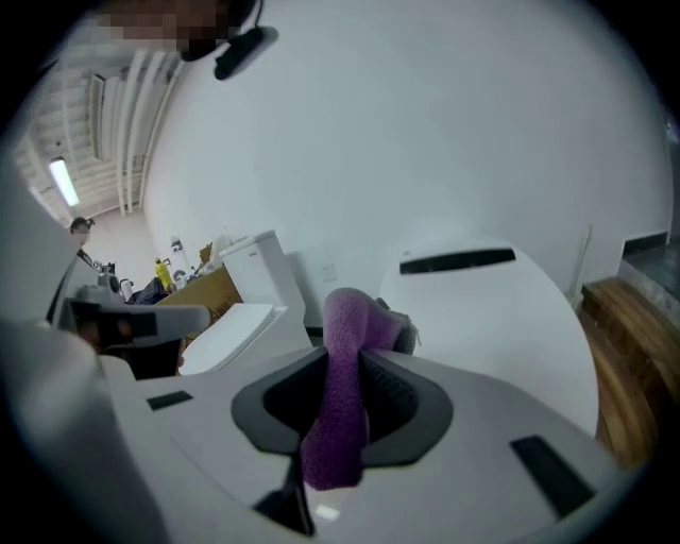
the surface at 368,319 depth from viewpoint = 11 cm.
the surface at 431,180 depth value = 46 cm.
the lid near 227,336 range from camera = 54 cm.
